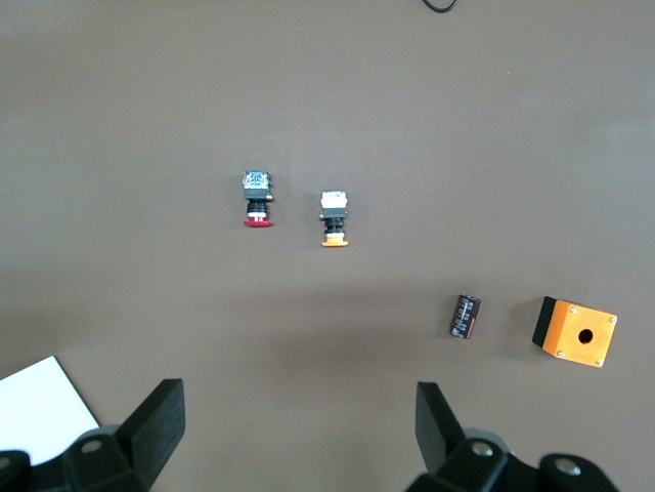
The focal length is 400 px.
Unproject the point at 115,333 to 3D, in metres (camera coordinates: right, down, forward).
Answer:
(-0.334, 0.134, 0.611)

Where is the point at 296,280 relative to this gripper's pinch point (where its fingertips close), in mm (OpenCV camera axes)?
(-41, -10, 443)

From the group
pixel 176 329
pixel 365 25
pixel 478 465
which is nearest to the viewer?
pixel 478 465

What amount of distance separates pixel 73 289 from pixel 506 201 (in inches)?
26.62

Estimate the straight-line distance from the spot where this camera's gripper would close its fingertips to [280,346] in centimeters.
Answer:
46.6

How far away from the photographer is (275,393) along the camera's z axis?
24.51 inches

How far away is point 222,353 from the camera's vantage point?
0.616 m

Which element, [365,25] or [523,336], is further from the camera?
[523,336]

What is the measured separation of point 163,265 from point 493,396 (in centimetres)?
55.6

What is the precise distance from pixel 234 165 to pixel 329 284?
0.228m

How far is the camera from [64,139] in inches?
22.98

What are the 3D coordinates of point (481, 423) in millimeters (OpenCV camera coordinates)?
(243, 283, 631)

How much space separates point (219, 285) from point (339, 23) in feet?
1.400

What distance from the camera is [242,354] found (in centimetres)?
61.6

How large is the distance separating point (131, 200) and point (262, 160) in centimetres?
20.7

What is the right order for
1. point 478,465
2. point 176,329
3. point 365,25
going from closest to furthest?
point 478,465 → point 365,25 → point 176,329

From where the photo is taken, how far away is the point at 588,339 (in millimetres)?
560

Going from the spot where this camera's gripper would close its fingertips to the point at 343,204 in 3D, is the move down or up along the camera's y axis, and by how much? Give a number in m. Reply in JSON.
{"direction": "up", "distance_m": 0.121}

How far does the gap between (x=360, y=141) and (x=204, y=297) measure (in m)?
0.335

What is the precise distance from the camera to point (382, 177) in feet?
1.948

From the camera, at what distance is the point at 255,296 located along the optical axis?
1.996ft

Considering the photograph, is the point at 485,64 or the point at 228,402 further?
the point at 228,402

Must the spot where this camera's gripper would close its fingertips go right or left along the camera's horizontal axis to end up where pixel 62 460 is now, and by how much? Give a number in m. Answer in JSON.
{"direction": "left", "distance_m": 0.061}

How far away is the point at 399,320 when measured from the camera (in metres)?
0.614

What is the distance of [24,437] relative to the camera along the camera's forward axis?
1.663 ft

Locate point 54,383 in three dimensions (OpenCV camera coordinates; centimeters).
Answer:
(-41.0, 20.3, 58.3)

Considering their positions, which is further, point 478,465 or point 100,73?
point 100,73
